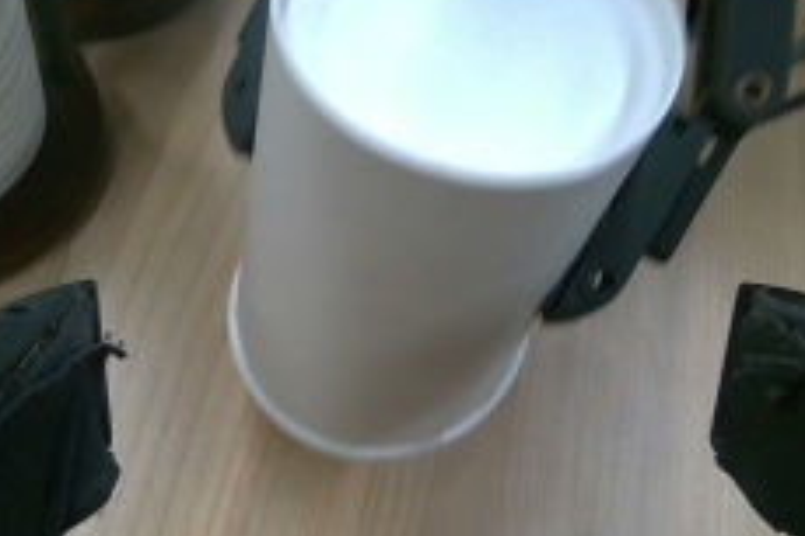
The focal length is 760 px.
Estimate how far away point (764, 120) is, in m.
0.121
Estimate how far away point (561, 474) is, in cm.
21.4
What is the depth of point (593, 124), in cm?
10.3
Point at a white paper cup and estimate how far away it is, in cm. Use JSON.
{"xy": [477, 54], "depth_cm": 10.4}
